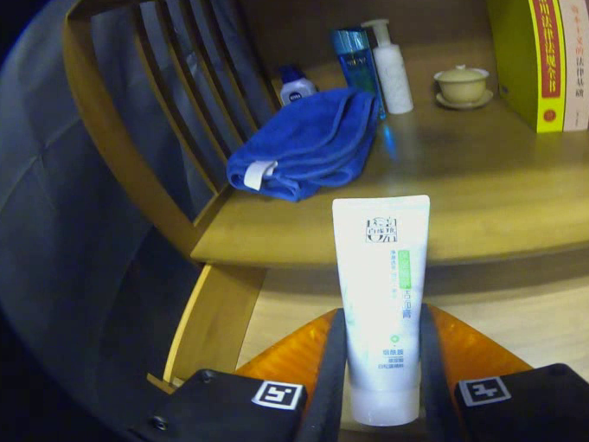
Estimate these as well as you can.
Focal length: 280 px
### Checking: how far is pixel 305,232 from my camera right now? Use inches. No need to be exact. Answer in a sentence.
Measured from the camera, pixel 305,232 is 11 inches away.

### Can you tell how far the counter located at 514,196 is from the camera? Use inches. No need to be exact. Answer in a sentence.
The depth of the counter located at 514,196 is 8 inches.

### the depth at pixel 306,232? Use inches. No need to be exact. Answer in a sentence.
Pixel 306,232 has a depth from the camera of 11 inches.

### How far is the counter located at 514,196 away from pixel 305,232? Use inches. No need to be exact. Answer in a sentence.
The estimated distance from pixel 305,232 to the counter located at 514,196 is 8 inches.

